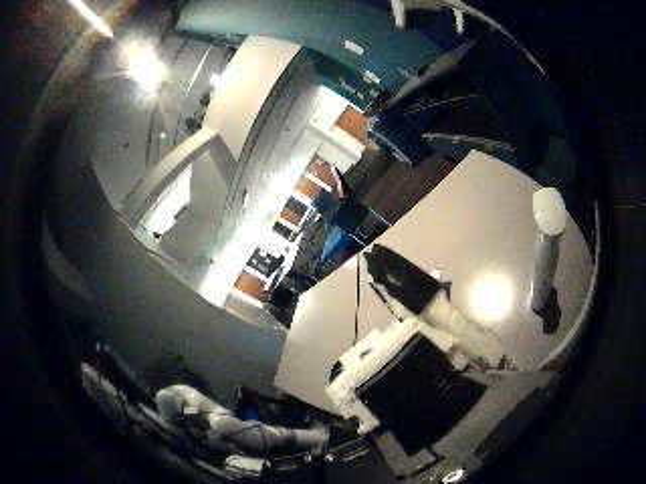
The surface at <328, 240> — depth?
around 277.0 cm
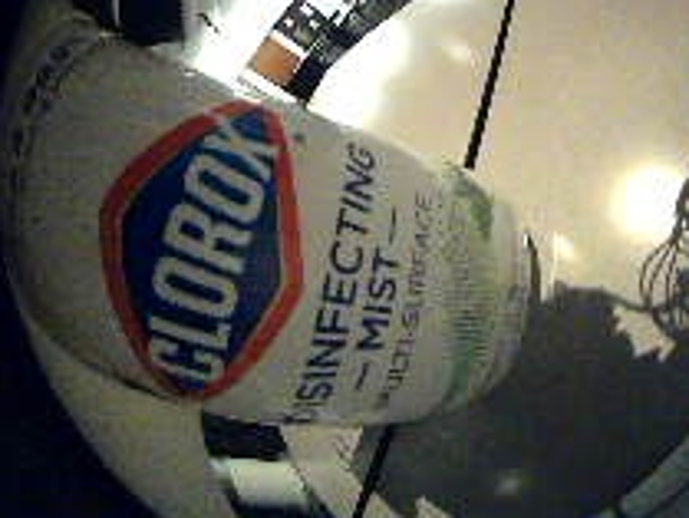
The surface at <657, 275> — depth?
around 4.9 cm
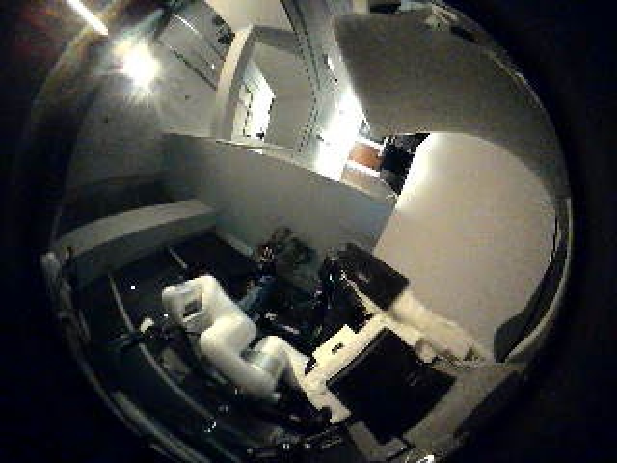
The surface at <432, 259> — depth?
around 28.0 cm
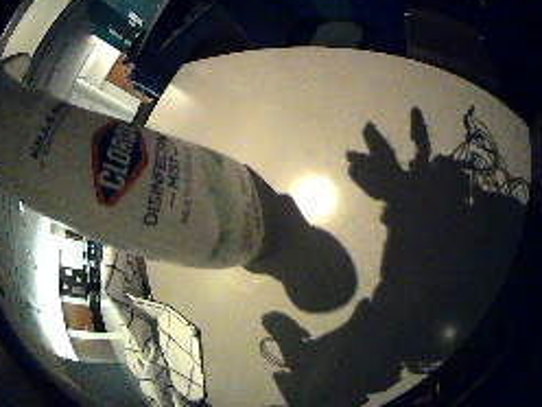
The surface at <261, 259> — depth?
around 13.8 cm
